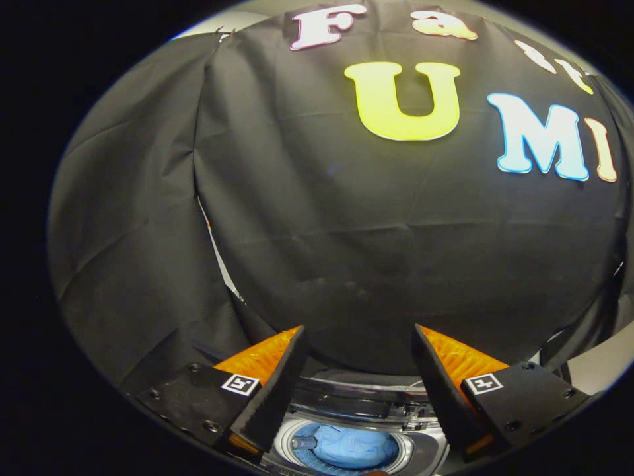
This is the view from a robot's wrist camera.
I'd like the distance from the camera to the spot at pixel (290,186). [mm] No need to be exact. 586
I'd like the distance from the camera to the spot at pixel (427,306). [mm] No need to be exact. 601
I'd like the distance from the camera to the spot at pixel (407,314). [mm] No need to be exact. 628
